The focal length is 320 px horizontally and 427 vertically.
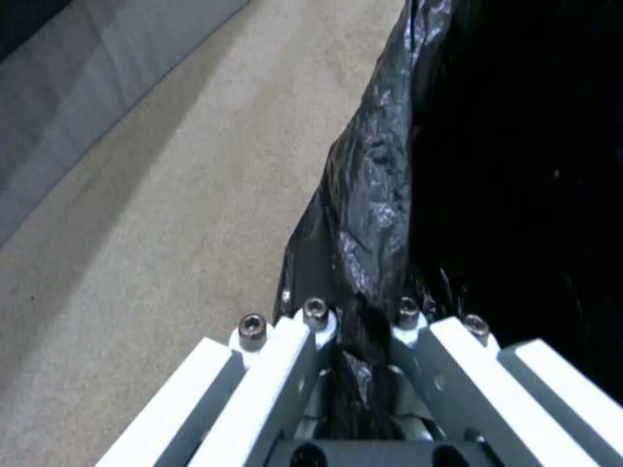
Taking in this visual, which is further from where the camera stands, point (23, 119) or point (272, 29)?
point (272, 29)

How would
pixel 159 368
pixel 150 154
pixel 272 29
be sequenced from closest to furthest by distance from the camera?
pixel 159 368
pixel 150 154
pixel 272 29

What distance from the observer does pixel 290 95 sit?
60.5 cm

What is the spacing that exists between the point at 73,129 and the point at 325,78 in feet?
1.440

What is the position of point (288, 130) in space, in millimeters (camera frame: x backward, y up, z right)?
(-564, 138, -41)

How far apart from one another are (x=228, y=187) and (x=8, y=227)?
315 millimetres

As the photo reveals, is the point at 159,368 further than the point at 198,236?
No

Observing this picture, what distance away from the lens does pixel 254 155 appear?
0.537 m

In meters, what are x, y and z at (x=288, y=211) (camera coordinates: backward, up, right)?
(-0.490, 0.025, -0.035)

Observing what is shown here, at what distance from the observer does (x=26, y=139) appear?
1.443 feet

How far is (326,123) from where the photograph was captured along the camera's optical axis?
574 millimetres

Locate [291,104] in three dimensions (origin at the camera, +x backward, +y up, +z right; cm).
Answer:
(-59.3, 18.0, -3.8)

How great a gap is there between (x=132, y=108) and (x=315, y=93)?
1.120ft

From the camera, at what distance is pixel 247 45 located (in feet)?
2.200

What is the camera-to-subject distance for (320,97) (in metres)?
0.603

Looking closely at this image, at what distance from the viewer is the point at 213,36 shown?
0.680m

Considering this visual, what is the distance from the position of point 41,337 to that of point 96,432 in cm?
13.1

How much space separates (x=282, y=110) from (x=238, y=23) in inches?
9.60

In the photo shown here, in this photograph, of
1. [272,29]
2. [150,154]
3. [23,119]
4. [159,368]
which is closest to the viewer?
[159,368]

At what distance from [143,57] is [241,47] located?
7.69 inches

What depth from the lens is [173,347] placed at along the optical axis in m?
0.399

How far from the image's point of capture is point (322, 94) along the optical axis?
0.607 m

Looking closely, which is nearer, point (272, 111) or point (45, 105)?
point (45, 105)
